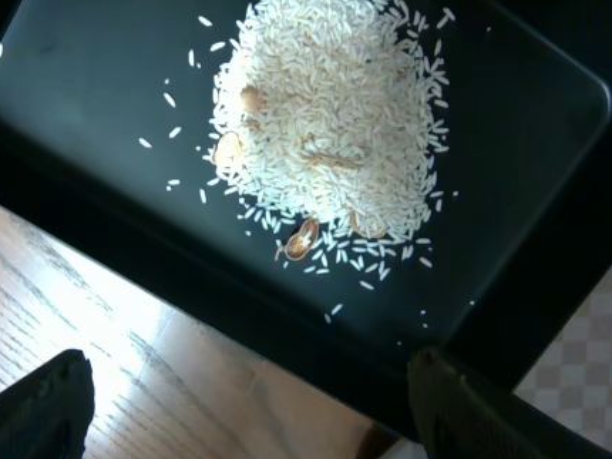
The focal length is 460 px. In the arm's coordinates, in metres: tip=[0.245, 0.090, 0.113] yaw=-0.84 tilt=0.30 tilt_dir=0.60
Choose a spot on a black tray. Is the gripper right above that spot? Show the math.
Black tray: at (575, 66)
Going straight down, the gripper lands at: (235, 240)
Offset right in the picture ≈ 0.151 m
Offset up in the picture ≈ 0.081 m
Picture right, in the arm's axes = (cos(yaw), sin(yaw)) = (cos(-0.84), sin(-0.84)) = (0.667, -0.745)
Picture up, in the arm's axes = (-sin(yaw), cos(yaw)) = (0.745, 0.667)
Move = offset right × picture right + offset up × picture up = 0.151 × (0.667, -0.745) + 0.081 × (0.745, 0.667) = (0.161, -0.058) m
Target = tip + move = (0.245, 0.090) + (0.161, -0.058) = (0.406, 0.032) m
Distance to move = √(0.161² + (-0.058)²) = 0.171 m
Lined up (within 0.02 m)? 0.171 ≥ 0.02, so no
